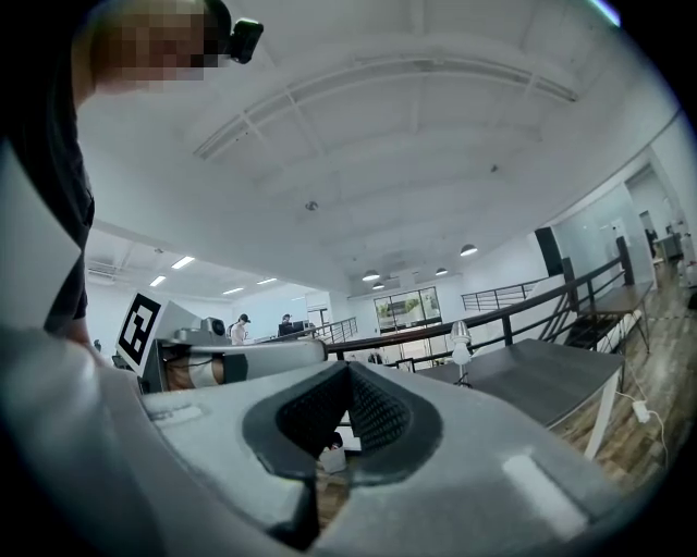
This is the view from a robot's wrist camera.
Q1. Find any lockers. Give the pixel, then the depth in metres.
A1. Can't see any lockers.

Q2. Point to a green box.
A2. Green box not found.

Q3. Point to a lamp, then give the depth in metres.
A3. (x=461, y=346), 0.39 metres

